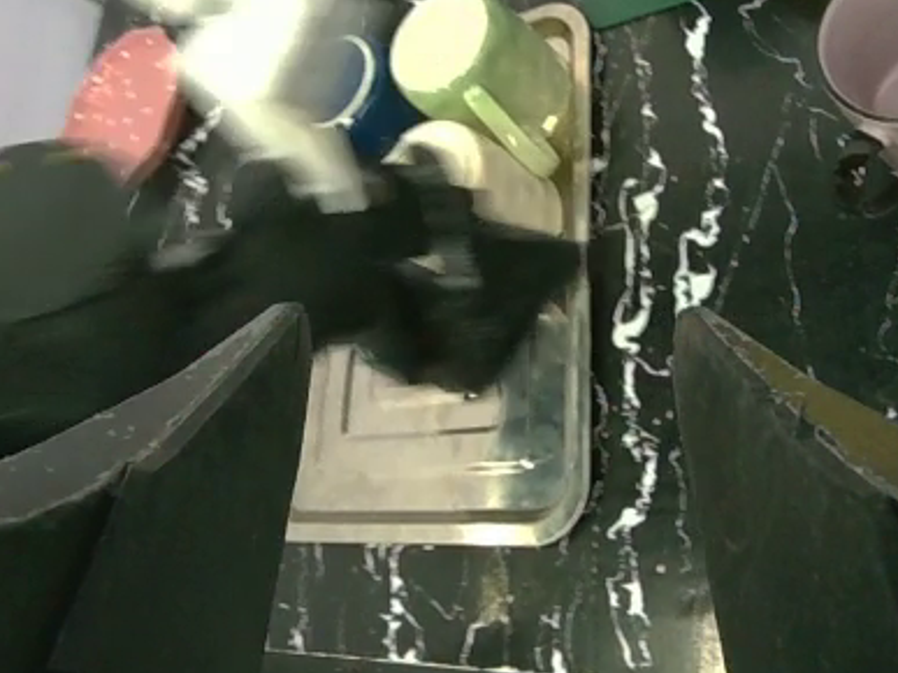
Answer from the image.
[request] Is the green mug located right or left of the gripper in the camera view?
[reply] left
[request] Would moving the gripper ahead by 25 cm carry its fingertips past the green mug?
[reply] no
